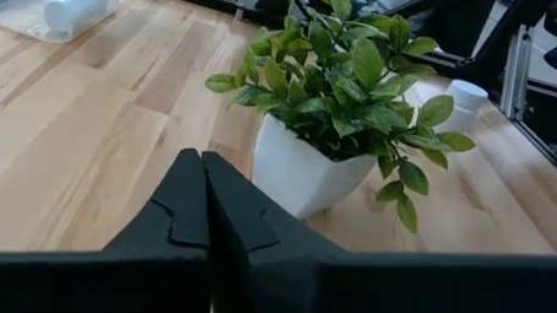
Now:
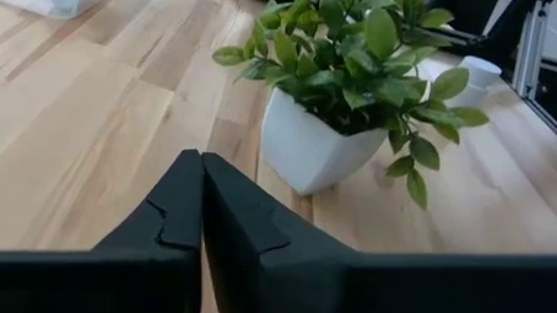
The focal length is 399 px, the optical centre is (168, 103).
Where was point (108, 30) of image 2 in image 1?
[103, 53]
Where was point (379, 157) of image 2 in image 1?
[369, 182]
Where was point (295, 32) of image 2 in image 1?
[285, 59]
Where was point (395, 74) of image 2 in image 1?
[382, 102]
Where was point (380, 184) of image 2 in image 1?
[372, 208]
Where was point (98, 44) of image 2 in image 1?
[94, 68]
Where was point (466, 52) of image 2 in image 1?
[455, 75]
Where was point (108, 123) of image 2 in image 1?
[102, 147]
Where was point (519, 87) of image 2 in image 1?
[507, 109]
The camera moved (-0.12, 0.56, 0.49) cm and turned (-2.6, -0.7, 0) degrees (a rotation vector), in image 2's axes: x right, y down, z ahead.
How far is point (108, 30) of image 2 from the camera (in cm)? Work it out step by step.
Same point in image 1: (103, 53)
Lens distortion: small
With the camera's turn undone = (103, 53) rotated by (2.6, 0.7, 0) degrees = (108, 35)
Shift in y = 35 - 30 = 5 px, too small to triangulate
Depth ≈ 48.6 cm
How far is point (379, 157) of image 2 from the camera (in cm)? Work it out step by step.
Same point in image 1: (369, 182)
Lens distortion: small
With the camera's turn undone = (369, 182) rotated by (2.6, 0.7, 0) degrees = (374, 164)
Shift in y = 164 - 157 = 7 px, too small to triangulate
Depth ≈ 37.8 cm
